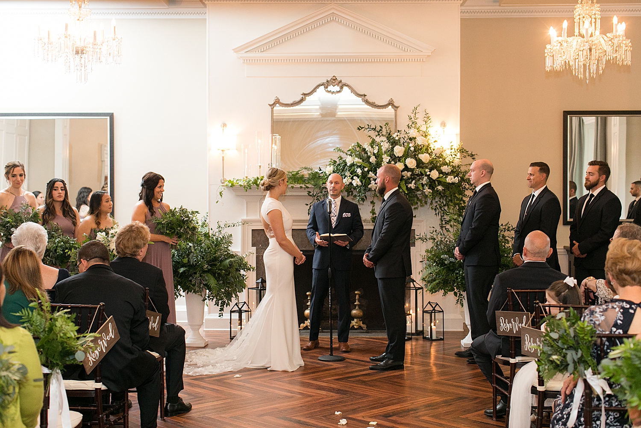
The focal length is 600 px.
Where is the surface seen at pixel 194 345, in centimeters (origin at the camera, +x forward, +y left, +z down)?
(652, 137, 144)

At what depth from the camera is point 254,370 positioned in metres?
5.43

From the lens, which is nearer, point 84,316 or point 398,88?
point 84,316

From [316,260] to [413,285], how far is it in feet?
5.38

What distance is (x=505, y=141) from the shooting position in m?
8.15

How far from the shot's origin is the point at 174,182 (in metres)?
8.34

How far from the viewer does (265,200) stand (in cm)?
565

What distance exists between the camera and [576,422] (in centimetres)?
263

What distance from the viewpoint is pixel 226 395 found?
4.61 metres

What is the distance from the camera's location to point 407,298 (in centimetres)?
747

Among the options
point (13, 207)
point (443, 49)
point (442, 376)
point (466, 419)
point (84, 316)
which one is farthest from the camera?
point (443, 49)

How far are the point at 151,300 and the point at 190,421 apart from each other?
87 centimetres

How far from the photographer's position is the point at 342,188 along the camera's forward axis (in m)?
7.11

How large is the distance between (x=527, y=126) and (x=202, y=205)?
4605 mm

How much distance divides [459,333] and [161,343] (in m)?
4.43

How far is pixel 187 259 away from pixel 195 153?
2.39 m

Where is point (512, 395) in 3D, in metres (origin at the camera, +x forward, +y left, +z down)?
(3.50, -1.13, 1.06)

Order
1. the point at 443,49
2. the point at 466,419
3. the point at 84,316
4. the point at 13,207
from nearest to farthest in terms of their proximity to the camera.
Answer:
the point at 84,316 < the point at 466,419 < the point at 13,207 < the point at 443,49

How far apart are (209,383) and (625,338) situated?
11.4ft

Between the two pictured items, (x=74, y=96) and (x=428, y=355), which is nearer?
(x=428, y=355)

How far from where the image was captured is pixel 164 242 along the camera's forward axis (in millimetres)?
5934

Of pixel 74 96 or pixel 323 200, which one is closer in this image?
pixel 323 200

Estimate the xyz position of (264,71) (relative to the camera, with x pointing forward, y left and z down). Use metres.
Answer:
(7.67, 0.72, -1.83)
